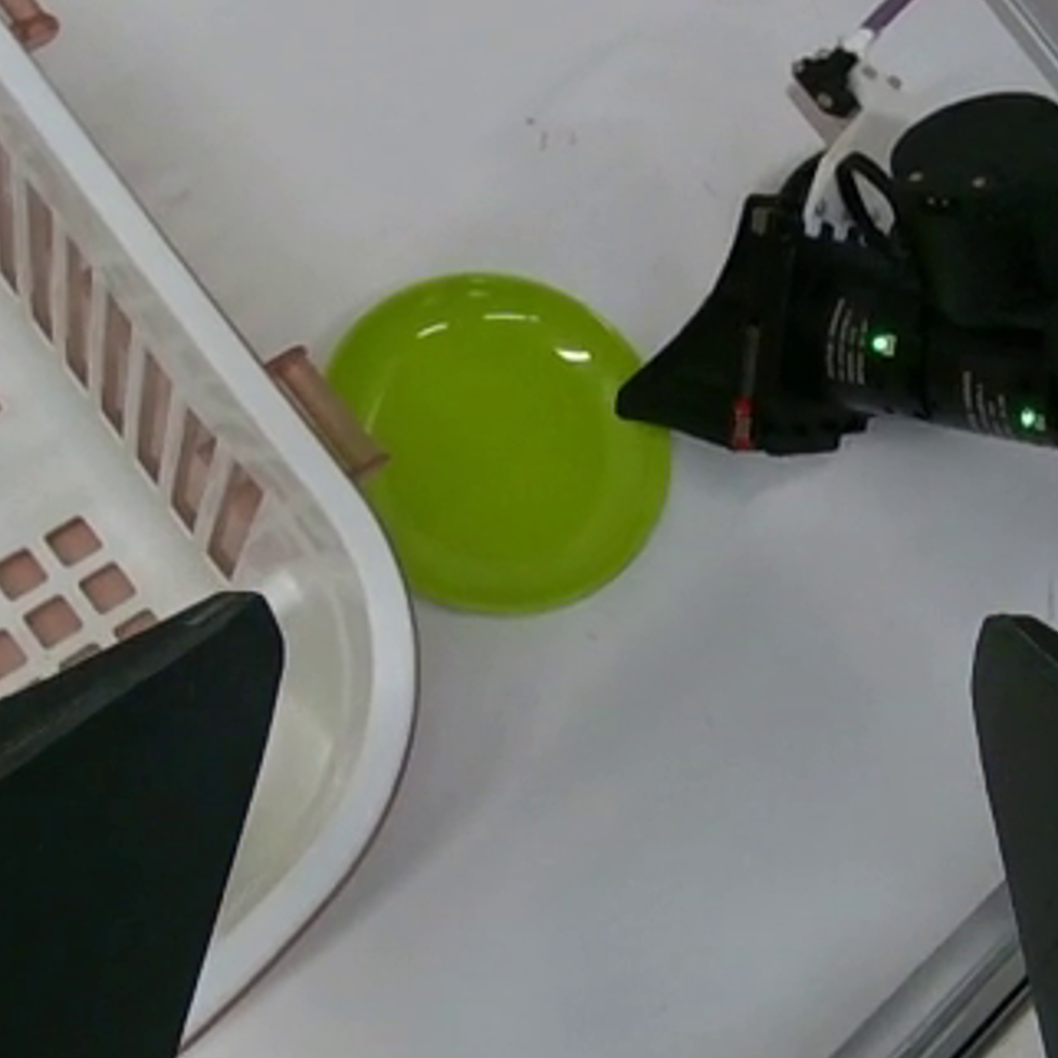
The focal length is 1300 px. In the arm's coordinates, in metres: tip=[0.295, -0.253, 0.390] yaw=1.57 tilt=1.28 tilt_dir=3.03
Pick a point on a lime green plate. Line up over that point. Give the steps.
Lime green plate: at (520, 497)
Going straight down, the gripper lands at: (381, 833)
Error right in the image ≈ 0.064 m
Error up in the image ≈ 0.157 m
Image right, in the arm's axes = (cos(yaw), sin(yaw)) = (cos(1.57), sin(1.57)) = (0.001, 1.000)
Image up, in the arm's axes = (-sin(yaw), cos(yaw)) = (-1.000, 0.001)
Move = error right × image right + error up × image up = 0.064 × (0.001, 1.000) + 0.157 × (-1.000, 0.001) = (-0.157, 0.064) m
Target = tip + move = (0.295, -0.253) + (-0.157, 0.064) = (0.138, -0.189) m
Distance to move = √((-0.157)² + 0.064²) = 0.170 m
Lined up already (within 0.02 m)? 0.170 ≥ 0.02, so no
